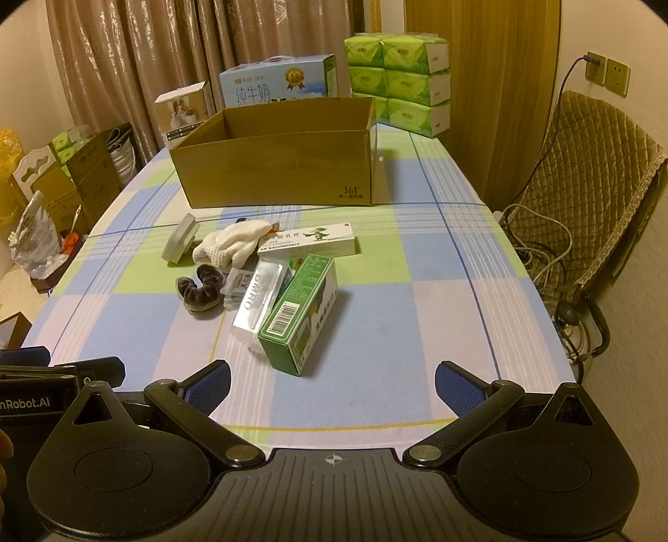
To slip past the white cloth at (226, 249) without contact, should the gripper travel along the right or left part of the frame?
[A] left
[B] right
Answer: B
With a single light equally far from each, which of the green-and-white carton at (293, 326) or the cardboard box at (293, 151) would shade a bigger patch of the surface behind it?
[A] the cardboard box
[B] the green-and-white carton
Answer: A
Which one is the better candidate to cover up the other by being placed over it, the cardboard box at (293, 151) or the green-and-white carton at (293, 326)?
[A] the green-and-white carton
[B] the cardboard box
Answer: B
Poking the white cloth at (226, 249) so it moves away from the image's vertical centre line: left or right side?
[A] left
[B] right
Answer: B
